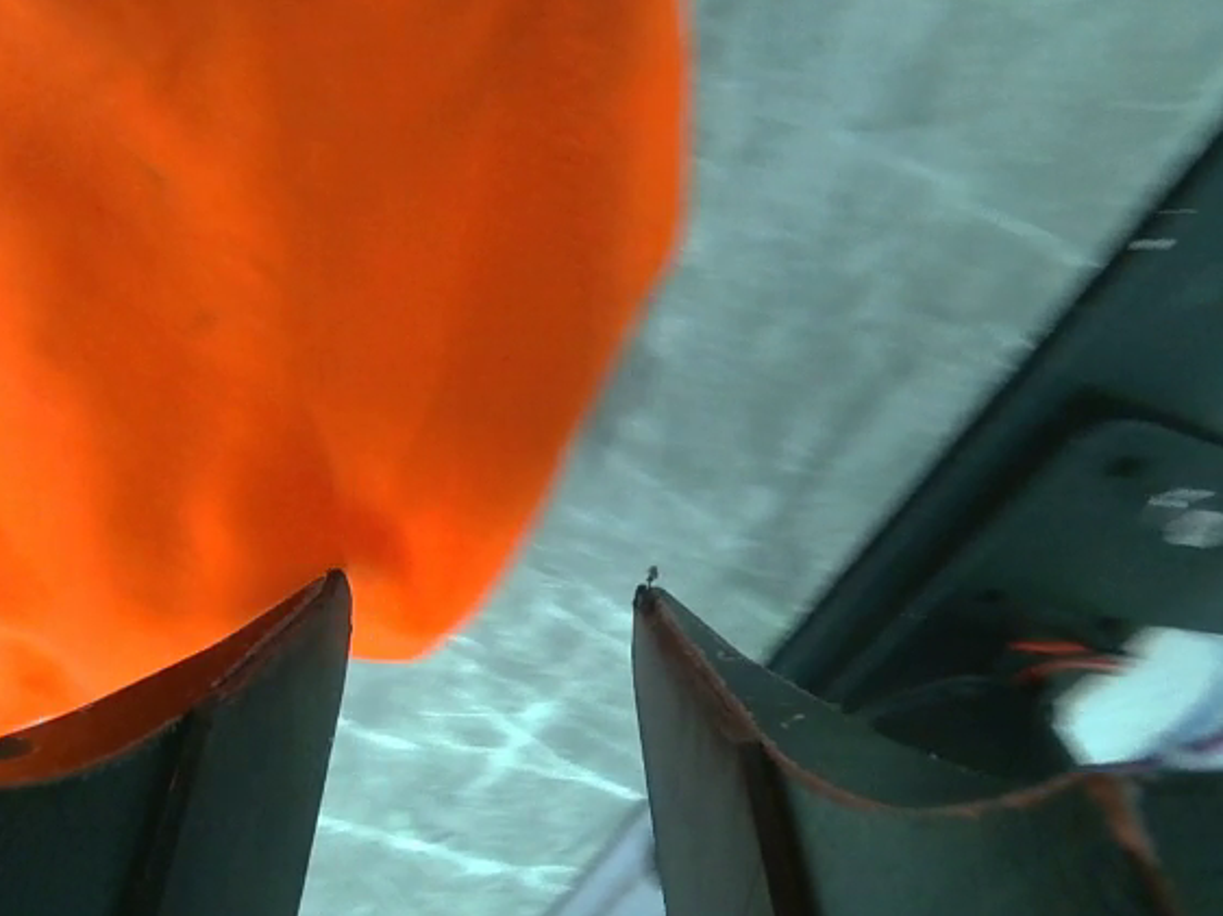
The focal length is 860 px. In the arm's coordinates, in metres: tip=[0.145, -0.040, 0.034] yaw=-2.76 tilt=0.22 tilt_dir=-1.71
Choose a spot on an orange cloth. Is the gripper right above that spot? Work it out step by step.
Orange cloth: pixel (244, 277)
Where the gripper would land: (481, 509)
Error right in the image ~ -0.036 m
Error up in the image ~ 0.050 m
Image right, in the arm's axes = (cos(yaw), sin(yaw)) = (cos(-2.76), sin(-2.76)) = (-0.928, -0.372)
Image up, in the arm's axes = (-sin(yaw), cos(yaw)) = (0.372, -0.928)
Move = error right * image right + error up * image up = -0.036 * (-0.928, -0.372) + 0.050 * (0.372, -0.928) = (0.052, -0.033) m
Target = tip + move = (0.145, -0.040) + (0.052, -0.033) = (0.197, -0.073) m
Length of the move = sqrt(0.052**2 + (-0.033)**2) = 0.062 m
Lined up (within 0.02 m)? 0.062 >= 0.02, so no
